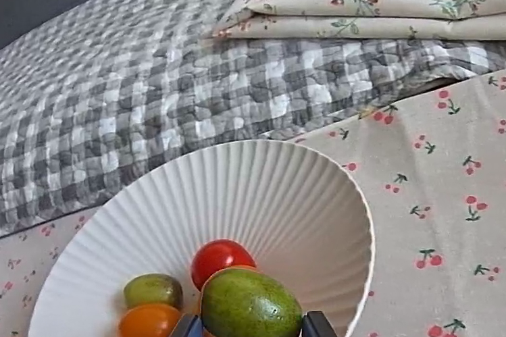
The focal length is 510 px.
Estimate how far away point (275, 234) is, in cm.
29.3
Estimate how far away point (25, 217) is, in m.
0.44
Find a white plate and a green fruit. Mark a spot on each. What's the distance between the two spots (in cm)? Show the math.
White plate: pixel (280, 198), depth ≈ 29.8 cm
Green fruit: pixel (153, 286), depth ≈ 28.5 cm
Gap across the image ≈ 9.0 cm
Depth gap = 29.8 − 28.5 = 1.3 cm
Total distance = √(gap across the image² + depth gap²) = √(9.0² + 1.3²) = 9.1 cm
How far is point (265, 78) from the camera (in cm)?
37.6
